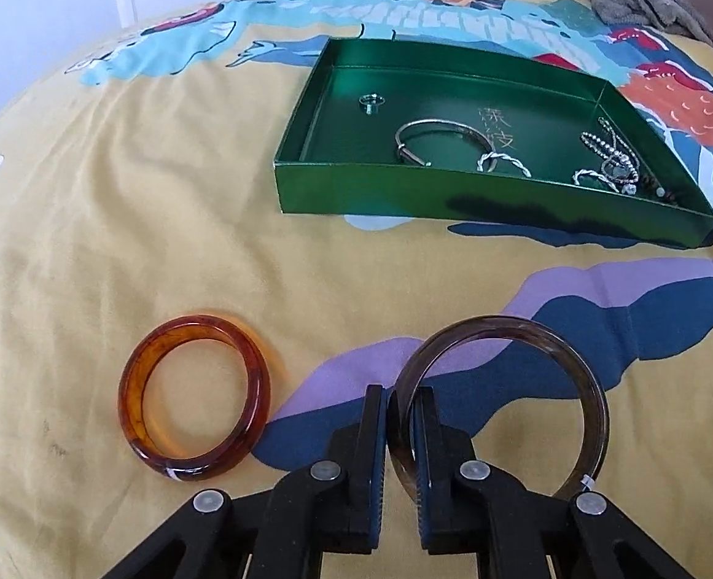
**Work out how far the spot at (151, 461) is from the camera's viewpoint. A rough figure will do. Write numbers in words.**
thirteen centimetres

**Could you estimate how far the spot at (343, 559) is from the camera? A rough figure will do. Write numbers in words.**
eleven centimetres

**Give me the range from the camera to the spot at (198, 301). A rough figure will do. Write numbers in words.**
eighteen centimetres

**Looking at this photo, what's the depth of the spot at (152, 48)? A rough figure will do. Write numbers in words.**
forty-five centimetres

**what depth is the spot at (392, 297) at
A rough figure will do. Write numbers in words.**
eighteen centimetres

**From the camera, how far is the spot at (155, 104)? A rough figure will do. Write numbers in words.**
thirty centimetres

